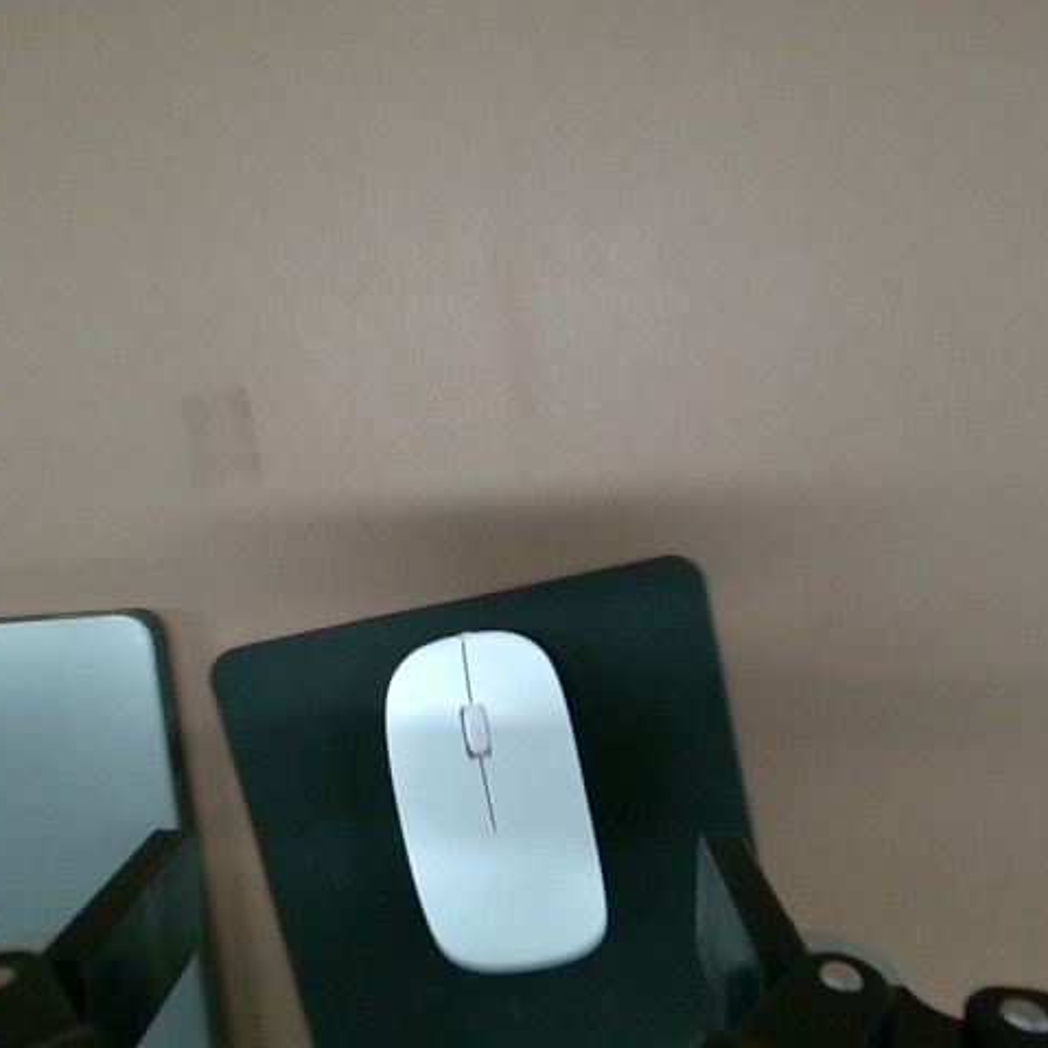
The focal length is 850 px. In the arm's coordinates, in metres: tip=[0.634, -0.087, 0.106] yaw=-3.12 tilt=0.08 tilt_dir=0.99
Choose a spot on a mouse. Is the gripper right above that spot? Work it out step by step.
Mouse: at (480, 731)
Where the gripper would land: (486, 676)
Gap right in the picture ≈ -0.002 m
Gap up in the picture ≈ -0.017 m
Picture right, in the arm's axes = (cos(yaw), sin(yaw)) = (cos(-3.12), sin(-3.12)) = (-1.000, -0.022)
Picture up, in the arm's axes = (-sin(yaw), cos(yaw)) = (0.022, -1.000)
Move = gap right × picture right + gap up × picture up = -0.002 × (-1.000, -0.022) + (-0.017) × (0.022, -1.000) = (0.002, 0.017) m
New position = tip + move = (0.634, -0.087) + (0.002, 0.017) = (0.636, -0.070) m
Distance to move = √(0.002² + 0.017²) = 0.017 m
Lined up (within 0.02 m)? 0.017 < 0.02, so yes
